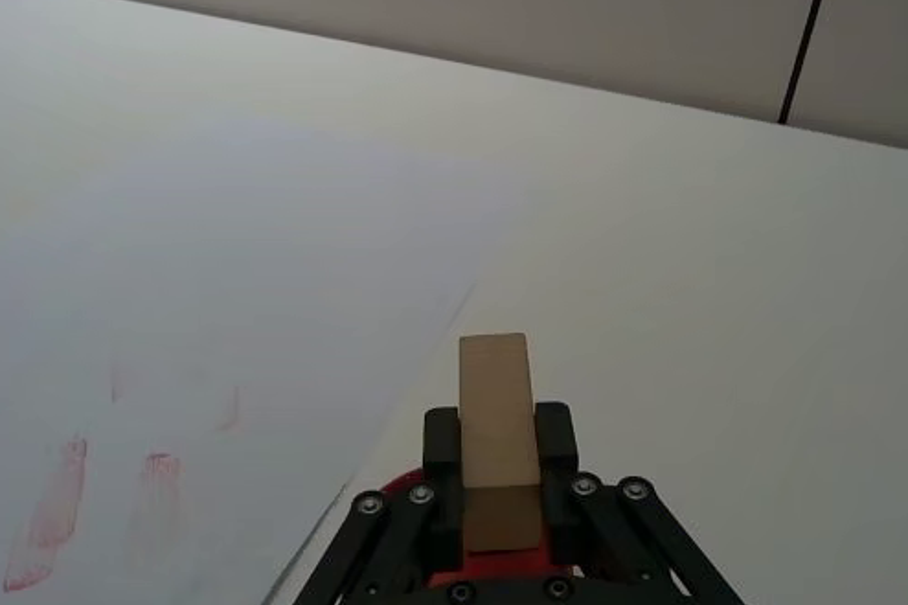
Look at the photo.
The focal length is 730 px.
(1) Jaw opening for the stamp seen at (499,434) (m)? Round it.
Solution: 0.02m
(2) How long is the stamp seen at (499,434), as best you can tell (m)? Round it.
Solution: 0.05m
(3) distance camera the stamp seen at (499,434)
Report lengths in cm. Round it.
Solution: 17cm
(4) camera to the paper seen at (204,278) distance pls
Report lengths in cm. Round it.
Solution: 31cm
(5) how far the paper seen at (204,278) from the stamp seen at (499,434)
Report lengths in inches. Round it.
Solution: 8in
